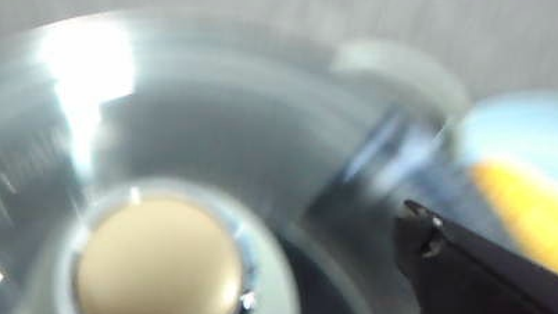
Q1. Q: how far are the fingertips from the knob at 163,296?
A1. Something like 2.2 centimetres.

